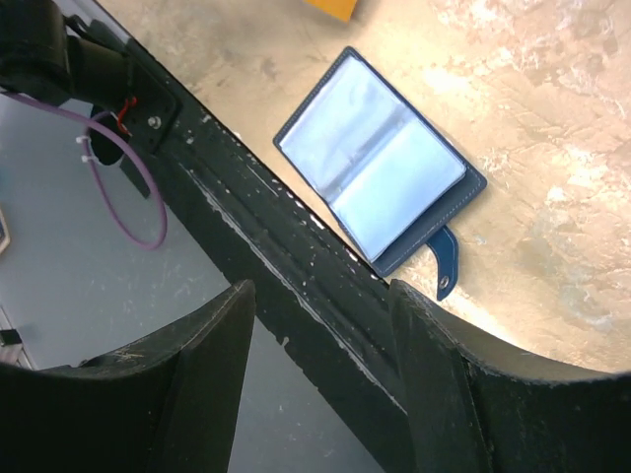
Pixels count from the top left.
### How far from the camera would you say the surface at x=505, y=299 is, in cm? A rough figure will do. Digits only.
26

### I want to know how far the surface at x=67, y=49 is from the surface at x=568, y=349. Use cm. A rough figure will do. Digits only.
48

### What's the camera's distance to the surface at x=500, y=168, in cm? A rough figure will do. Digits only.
26

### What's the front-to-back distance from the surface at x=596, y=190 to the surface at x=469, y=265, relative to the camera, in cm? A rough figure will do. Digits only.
4

